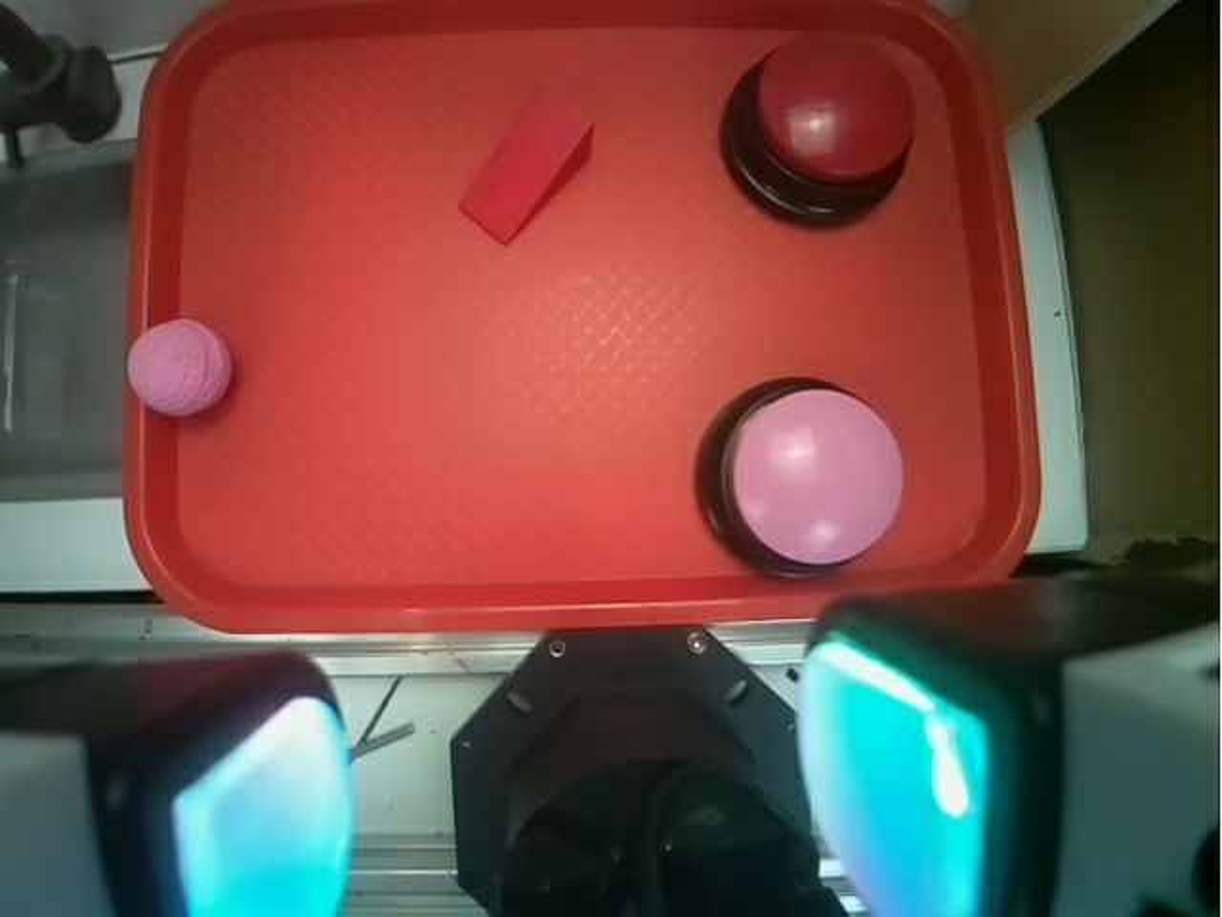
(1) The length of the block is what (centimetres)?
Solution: 6.6 cm
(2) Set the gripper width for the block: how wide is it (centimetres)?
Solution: 3.3 cm
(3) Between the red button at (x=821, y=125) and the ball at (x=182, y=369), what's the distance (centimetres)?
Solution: 29.2 cm
